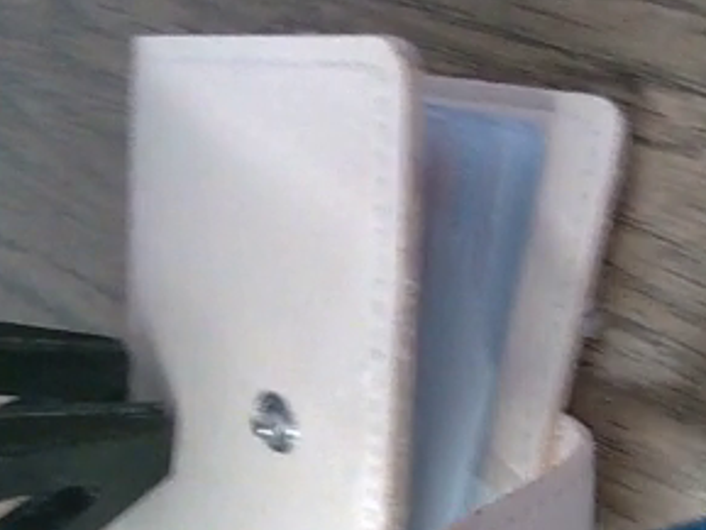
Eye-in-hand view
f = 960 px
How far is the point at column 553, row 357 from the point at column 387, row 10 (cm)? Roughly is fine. 6
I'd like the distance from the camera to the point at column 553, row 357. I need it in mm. 126
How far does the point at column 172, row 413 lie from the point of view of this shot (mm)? 156
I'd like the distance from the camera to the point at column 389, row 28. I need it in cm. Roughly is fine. 15
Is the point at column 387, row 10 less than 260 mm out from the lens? Yep
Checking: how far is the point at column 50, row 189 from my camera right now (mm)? 196
